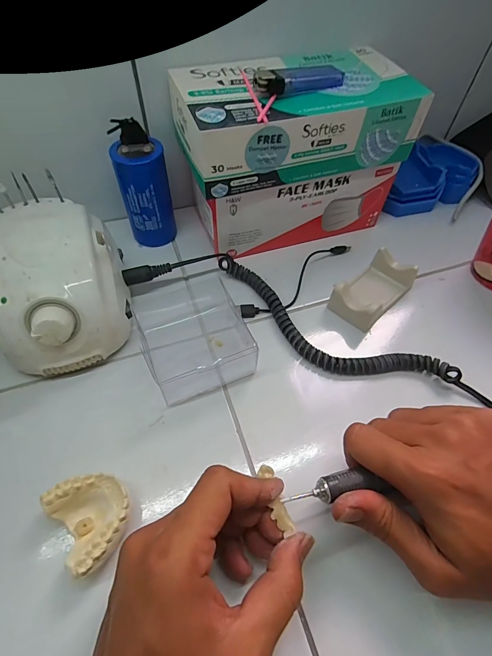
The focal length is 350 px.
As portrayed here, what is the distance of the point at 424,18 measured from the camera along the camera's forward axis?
0.445m

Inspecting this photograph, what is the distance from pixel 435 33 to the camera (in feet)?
1.459

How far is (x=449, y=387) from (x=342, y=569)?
0.569 feet

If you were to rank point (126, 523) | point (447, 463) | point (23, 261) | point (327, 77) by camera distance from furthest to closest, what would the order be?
1. point (327, 77)
2. point (23, 261)
3. point (126, 523)
4. point (447, 463)

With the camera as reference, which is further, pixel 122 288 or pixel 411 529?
pixel 122 288

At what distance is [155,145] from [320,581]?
1.239ft

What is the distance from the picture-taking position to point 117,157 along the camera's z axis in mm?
321

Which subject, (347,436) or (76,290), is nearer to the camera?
(347,436)

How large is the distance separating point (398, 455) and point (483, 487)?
1.74 inches

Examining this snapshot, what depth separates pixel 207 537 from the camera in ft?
0.573

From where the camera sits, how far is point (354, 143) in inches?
12.27

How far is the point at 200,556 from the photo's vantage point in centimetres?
16.9

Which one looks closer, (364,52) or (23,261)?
(23,261)

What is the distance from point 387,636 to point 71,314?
301 mm

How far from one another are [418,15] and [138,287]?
49.7 cm

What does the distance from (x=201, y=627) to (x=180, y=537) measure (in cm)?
3.8

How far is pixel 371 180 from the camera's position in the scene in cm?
36.3

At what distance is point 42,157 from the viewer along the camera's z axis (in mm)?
375

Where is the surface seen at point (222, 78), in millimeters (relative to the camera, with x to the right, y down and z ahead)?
(-21, -219, 307)

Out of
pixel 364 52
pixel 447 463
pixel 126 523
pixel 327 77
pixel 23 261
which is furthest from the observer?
pixel 364 52

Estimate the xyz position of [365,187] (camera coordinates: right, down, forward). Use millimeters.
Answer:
(125, -148, 368)

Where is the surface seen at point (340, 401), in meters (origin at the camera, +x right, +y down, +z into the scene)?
(0.080, 0.062, 0.295)

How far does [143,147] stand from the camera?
32.9 centimetres
